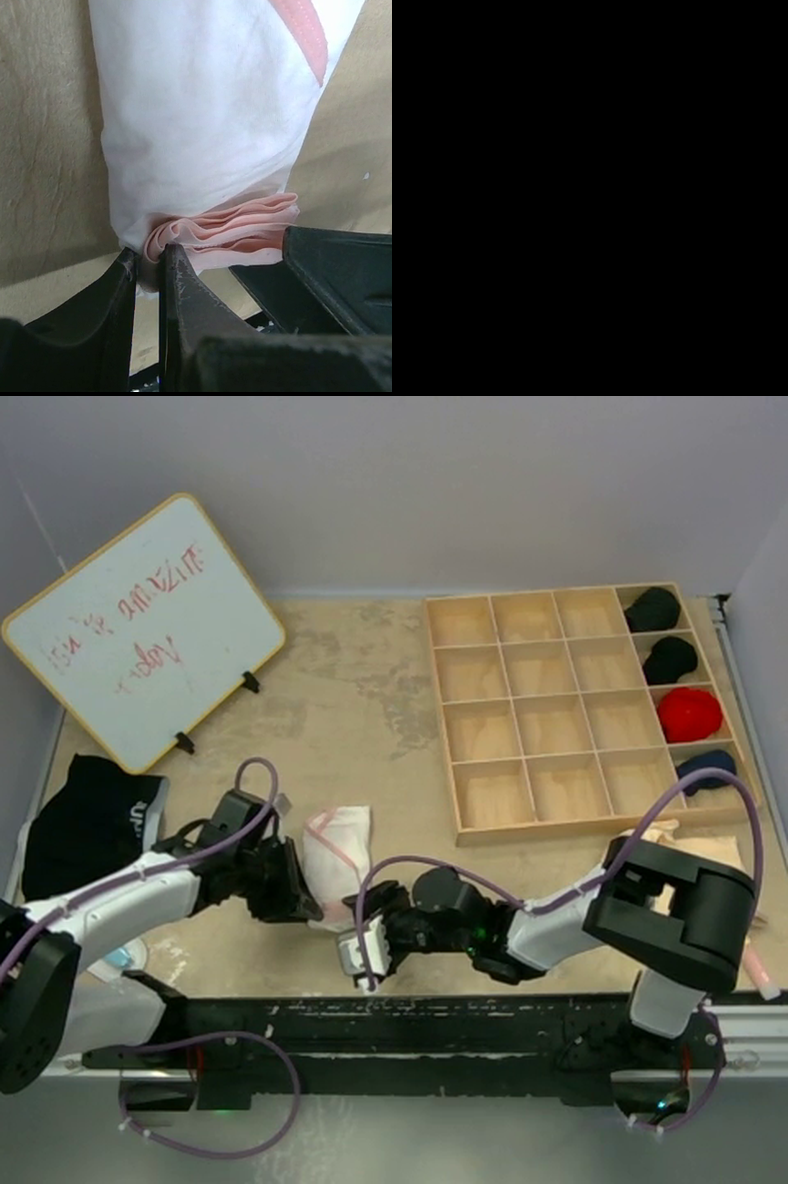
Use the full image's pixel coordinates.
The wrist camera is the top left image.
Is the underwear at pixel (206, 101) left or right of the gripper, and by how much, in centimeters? 1.6 to the right
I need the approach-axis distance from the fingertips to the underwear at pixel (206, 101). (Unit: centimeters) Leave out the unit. 1.7
